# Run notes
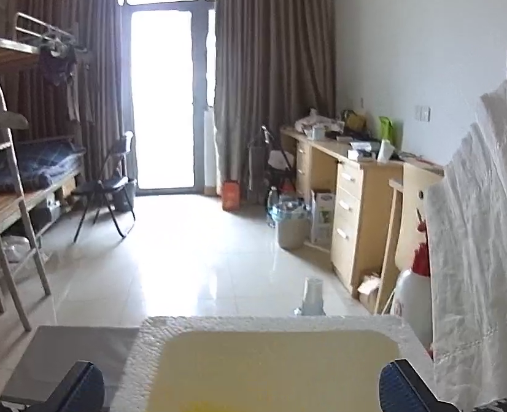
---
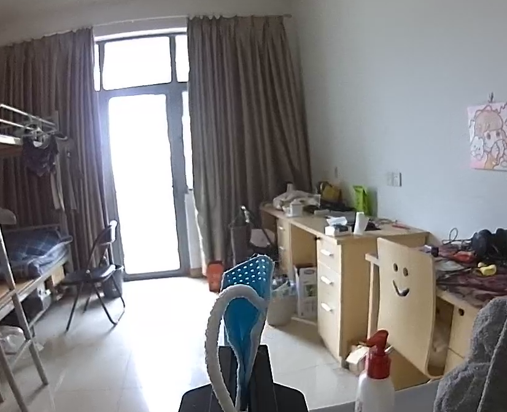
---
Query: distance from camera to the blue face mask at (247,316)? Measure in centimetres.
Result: 10.2 cm.
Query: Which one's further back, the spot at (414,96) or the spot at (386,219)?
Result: The spot at (386,219).
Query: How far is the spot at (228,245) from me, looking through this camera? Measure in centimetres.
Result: 373.9 cm.
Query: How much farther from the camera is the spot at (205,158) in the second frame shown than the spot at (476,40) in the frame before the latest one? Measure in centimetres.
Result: 215.6 cm.
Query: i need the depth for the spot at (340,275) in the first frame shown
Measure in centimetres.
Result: 216.1 cm.
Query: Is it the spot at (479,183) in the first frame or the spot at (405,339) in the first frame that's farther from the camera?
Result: The spot at (405,339) in the first frame.
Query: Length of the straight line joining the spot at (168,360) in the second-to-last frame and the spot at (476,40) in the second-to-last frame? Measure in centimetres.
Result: 202.4 cm.
